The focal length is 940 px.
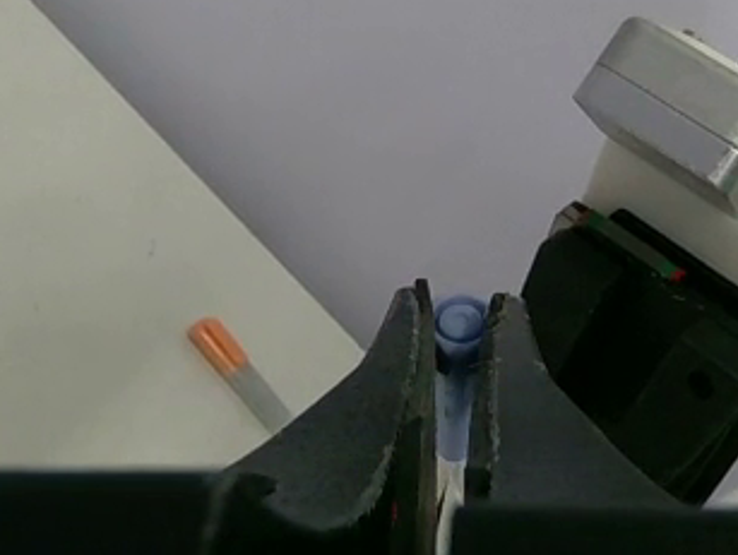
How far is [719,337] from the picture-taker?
214 mm

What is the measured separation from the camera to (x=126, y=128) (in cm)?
82.4

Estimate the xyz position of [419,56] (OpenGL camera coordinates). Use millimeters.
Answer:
(45, 193, -813)

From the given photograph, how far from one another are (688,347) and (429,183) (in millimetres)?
650

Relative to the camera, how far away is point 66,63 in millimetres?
820

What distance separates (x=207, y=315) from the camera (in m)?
0.754

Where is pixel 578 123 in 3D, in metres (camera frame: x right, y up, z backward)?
(0.182, 0.134, -0.798)

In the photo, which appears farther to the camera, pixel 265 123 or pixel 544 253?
pixel 265 123

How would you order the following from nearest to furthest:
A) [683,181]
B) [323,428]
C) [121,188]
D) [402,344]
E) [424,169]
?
[323,428], [402,344], [683,181], [121,188], [424,169]

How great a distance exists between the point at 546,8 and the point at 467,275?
257mm

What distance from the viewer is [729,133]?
0.185 metres

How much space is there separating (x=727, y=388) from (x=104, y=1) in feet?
2.580

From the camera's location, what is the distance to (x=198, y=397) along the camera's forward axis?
69.3 cm

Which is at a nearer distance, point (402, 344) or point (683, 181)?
point (402, 344)

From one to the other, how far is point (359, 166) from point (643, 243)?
645mm

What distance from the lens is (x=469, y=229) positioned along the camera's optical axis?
86.2 centimetres

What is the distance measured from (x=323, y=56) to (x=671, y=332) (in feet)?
2.153

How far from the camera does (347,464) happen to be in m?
0.083

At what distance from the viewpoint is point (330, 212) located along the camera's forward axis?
2.929 feet

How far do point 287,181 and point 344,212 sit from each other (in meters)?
0.061

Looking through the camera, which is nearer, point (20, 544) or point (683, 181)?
point (20, 544)

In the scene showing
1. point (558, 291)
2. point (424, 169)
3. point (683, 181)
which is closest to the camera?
point (683, 181)

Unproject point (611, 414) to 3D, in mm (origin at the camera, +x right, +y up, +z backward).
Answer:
(64, -36, -244)
